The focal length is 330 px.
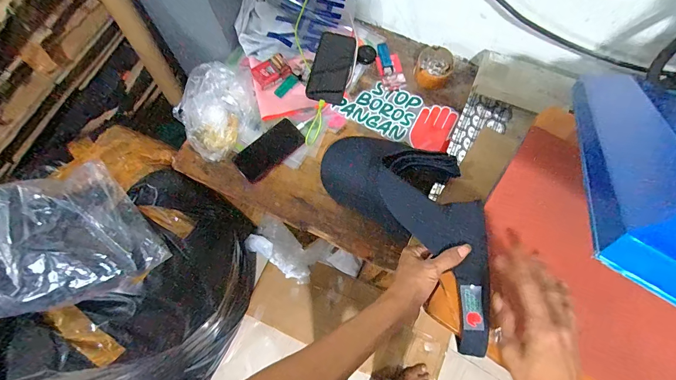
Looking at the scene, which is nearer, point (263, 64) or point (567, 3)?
point (567, 3)

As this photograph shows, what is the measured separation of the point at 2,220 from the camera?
542 mm

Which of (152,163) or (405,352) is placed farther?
(405,352)

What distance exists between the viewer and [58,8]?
0.84 m

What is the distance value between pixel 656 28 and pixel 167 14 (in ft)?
3.77

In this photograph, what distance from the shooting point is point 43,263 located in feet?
1.73

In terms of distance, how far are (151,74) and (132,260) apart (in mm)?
739

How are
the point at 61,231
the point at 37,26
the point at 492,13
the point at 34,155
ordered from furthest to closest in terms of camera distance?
the point at 34,155 → the point at 37,26 → the point at 492,13 → the point at 61,231

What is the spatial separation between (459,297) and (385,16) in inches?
26.52

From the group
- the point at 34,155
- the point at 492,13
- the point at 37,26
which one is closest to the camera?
the point at 492,13

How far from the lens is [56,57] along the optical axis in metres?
0.85

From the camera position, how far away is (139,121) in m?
1.14

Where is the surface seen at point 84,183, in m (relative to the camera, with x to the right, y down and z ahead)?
(-0.466, -0.012, 0.608)

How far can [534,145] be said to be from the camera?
0.50 m

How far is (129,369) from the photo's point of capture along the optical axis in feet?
2.37

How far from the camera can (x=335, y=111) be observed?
743mm

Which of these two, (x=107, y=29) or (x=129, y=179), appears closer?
(x=129, y=179)

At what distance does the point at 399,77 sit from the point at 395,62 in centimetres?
4.1

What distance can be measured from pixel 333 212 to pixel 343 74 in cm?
31.0

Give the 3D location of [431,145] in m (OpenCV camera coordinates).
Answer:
(0.203, -0.097, 0.723)

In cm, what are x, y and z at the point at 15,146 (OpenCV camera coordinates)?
(-83.1, -11.1, 85.4)

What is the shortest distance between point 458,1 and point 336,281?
978 millimetres

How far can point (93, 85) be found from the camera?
1.00 m
